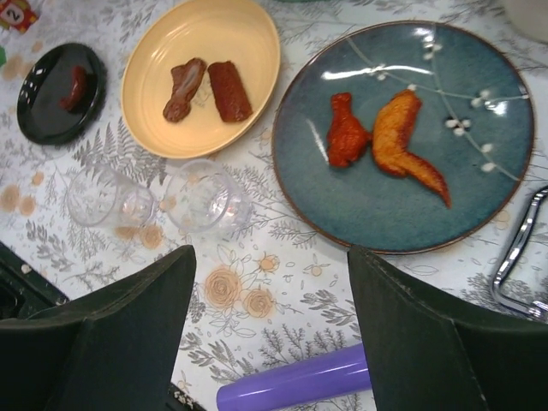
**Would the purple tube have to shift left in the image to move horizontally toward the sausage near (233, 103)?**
yes

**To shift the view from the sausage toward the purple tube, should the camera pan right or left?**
right

